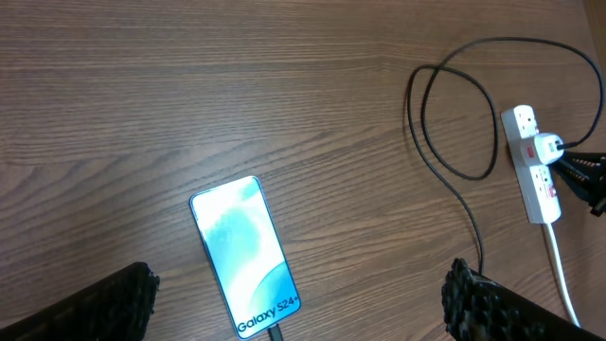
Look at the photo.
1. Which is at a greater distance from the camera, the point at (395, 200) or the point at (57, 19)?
The point at (395, 200)
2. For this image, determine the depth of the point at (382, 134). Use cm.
43.1 cm
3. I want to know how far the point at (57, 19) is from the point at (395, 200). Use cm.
42.8 cm
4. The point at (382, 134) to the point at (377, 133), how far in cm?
0.8 cm
